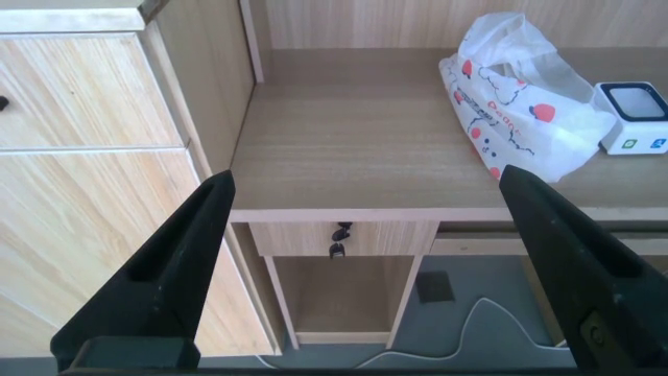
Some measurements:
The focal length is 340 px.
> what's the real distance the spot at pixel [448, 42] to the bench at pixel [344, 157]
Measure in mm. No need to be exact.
Around 390mm.
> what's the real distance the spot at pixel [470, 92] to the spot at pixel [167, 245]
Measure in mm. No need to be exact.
Around 491mm.
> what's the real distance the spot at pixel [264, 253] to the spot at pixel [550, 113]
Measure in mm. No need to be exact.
Around 438mm.
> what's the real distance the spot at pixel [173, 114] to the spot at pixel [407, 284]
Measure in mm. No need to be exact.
Around 506mm.
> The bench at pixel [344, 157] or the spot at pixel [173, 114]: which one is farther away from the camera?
The bench at pixel [344, 157].
